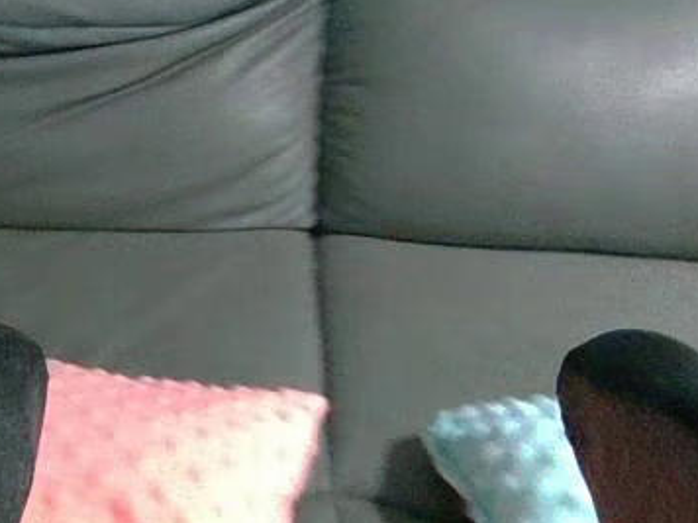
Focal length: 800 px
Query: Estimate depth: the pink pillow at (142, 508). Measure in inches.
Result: About 12.7 inches.
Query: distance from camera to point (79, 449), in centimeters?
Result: About 34.1 centimeters.
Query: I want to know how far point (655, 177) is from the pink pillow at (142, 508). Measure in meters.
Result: About 0.543 meters.
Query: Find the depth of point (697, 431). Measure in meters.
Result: About 0.079 meters.
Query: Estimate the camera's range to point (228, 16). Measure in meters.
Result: About 0.665 meters.
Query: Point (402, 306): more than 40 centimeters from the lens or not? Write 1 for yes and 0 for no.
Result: 1
